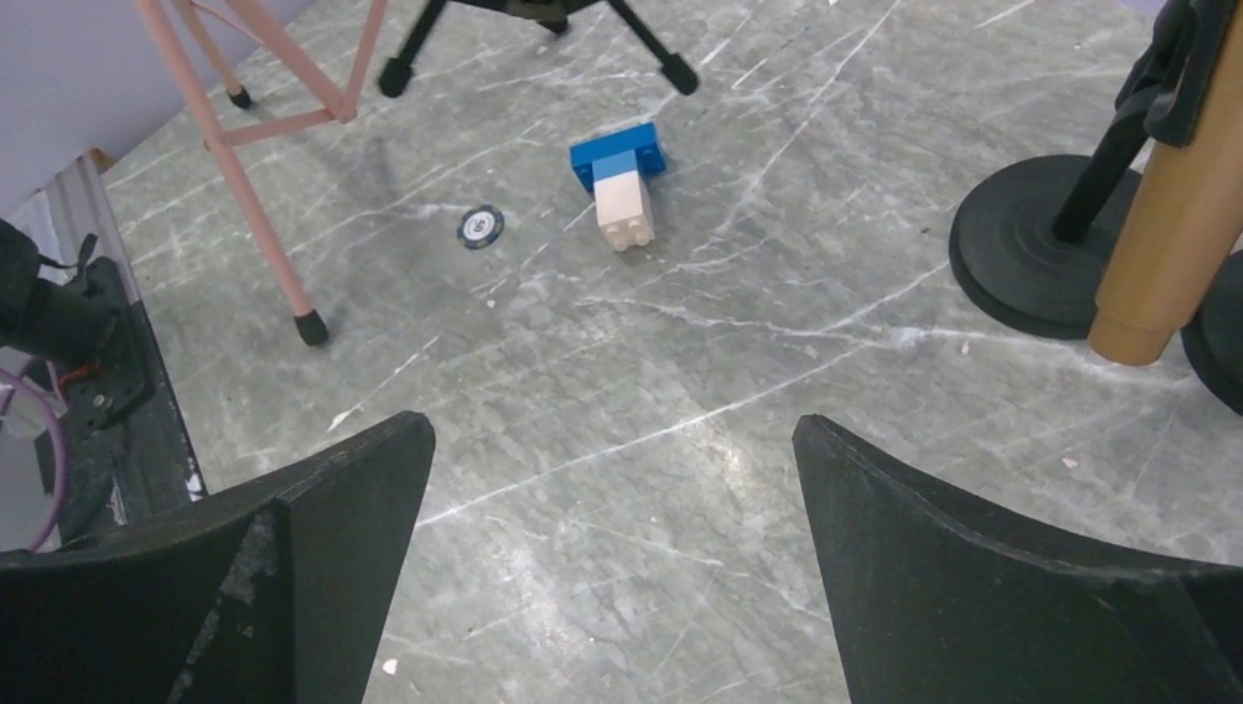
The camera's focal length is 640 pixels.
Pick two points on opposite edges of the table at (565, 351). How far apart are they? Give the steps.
True span ≈ 72.8 cm
Opposite edges: (164, 351), (1179, 351)
Span in the image = 1179 - 164 = 1015 px
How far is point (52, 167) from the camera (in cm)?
71.6
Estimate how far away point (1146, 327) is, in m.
0.237
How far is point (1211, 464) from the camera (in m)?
0.302
